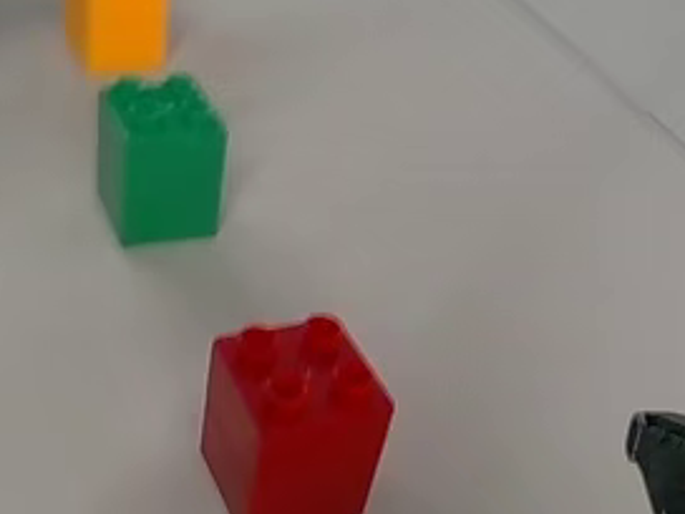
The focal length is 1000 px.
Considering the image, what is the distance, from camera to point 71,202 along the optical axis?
1.052ft

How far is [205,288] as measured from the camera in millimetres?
297

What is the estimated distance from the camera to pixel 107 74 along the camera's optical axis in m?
0.386

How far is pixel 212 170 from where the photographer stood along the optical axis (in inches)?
11.85

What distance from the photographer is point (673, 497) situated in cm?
9.7

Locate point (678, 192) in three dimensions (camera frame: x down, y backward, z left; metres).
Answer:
(-0.023, -0.391, -0.125)

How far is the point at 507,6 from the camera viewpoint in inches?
20.38

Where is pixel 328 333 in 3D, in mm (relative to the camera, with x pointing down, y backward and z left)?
(17, -224, 3)

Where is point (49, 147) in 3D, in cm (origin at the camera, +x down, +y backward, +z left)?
(-3.8, -34.2, 10.1)

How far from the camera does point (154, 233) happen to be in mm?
306

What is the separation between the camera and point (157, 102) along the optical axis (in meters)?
0.295

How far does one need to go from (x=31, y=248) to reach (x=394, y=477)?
5.21 inches

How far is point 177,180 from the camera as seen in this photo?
29.8 cm
